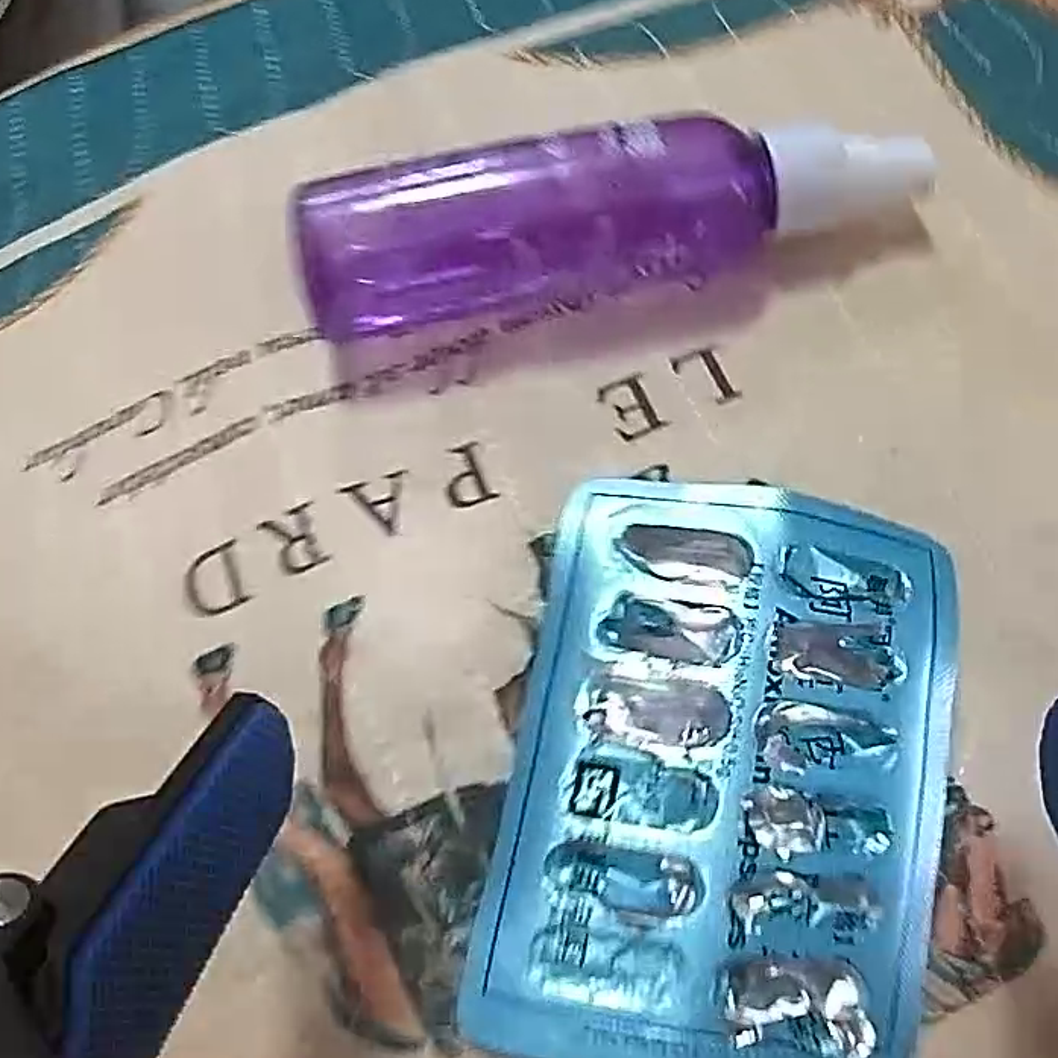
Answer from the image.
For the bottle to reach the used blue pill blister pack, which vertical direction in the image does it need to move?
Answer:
down
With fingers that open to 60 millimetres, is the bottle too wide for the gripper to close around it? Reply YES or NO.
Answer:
NO.
